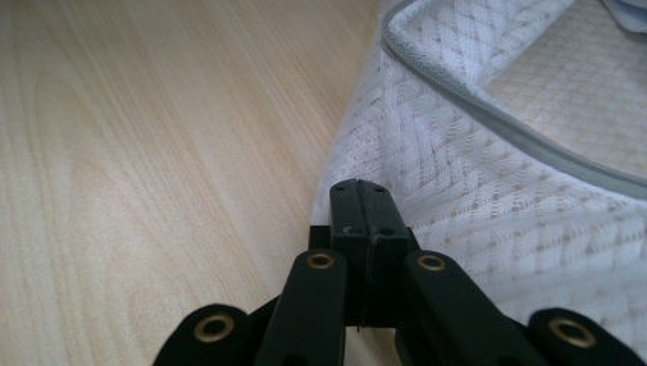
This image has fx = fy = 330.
The bag at 475,189 appears at a camera distance of 10.6 centimetres.
Point 263,200 lies at roughly 11.6 centimetres from the camera.
Judging by eye, point 309,109 is 13.0 centimetres from the camera.
The estimated depth of point 443,238 from the camera is 9.8 centimetres.
Point 391,337 has a depth from the camera of 8.6 centimetres.
Point 521,282 lies at roughly 9.3 centimetres from the camera.
Looking through the camera, point 501,299 is about 9.3 centimetres away.
Along the camera's viewing axis, point 621,293 is 9.1 centimetres out.
